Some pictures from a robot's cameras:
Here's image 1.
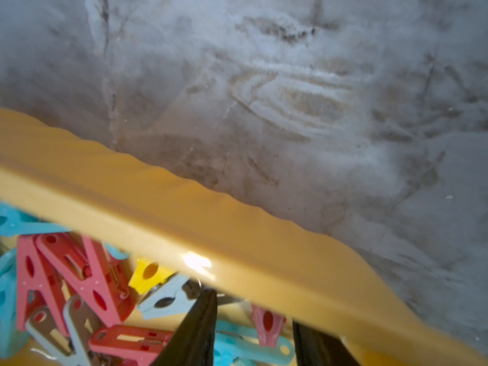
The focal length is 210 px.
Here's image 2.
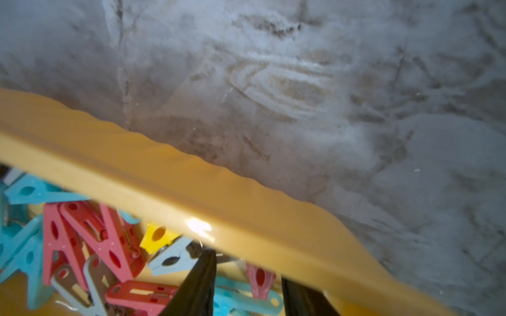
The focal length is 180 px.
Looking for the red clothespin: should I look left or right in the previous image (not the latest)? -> left
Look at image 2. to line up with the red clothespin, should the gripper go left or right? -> left
